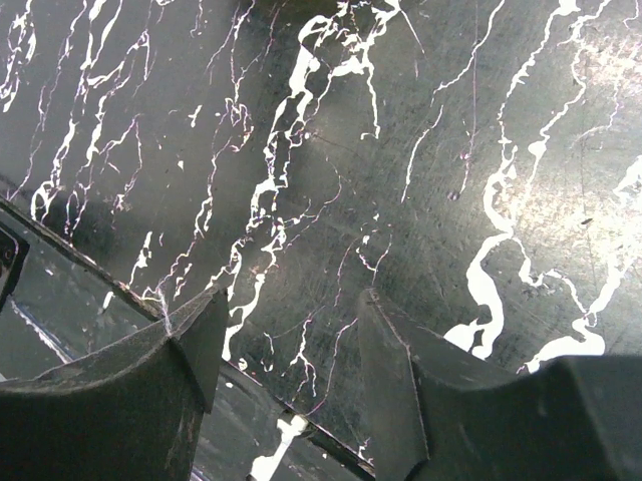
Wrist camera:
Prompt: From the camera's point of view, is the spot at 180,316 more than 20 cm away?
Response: no

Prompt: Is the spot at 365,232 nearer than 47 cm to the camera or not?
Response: yes

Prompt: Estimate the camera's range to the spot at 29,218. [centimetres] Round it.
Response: 37 cm

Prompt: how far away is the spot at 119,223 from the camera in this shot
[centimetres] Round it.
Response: 32 cm

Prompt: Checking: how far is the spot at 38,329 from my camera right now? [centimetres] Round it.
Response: 34 cm

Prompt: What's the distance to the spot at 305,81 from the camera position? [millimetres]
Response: 263 mm

